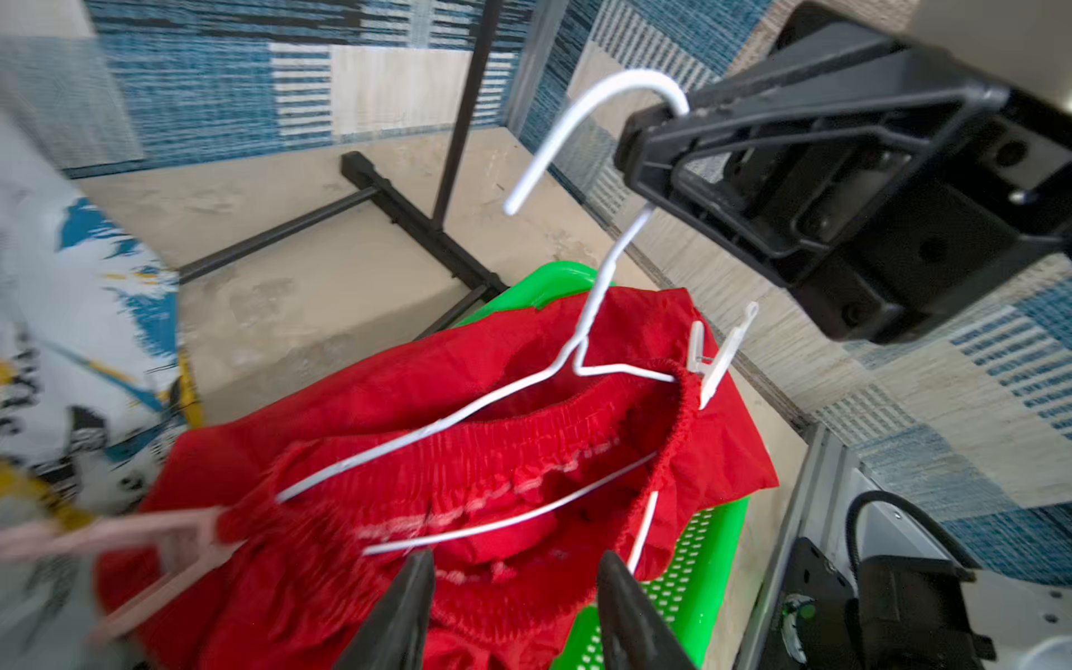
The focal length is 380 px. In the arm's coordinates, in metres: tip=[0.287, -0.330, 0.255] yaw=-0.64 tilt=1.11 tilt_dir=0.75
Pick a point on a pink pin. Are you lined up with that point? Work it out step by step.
Pink pin: at (175, 530)
Going straight down, the gripper lands at: (409, 583)
Gap right in the image ≈ -0.111 m
Gap up in the image ≈ 0.011 m
Image right, in the arm's axes = (cos(yaw), sin(yaw)) = (cos(-0.64), sin(-0.64)) = (0.802, -0.597)
Image up, in the arm's axes = (-sin(yaw), cos(yaw)) = (0.597, 0.802)
Move = gap right × image right + gap up × image up = -0.111 × (0.802, -0.597) + 0.011 × (0.597, 0.802) = (-0.082, 0.075) m
New position = tip + move = (0.287, -0.330) + (-0.082, 0.075) = (0.205, -0.255) m
Distance to move = √((-0.082)² + 0.075²) = 0.111 m
Lined up (within 0.02 m)? 0.111 ≥ 0.02, so no
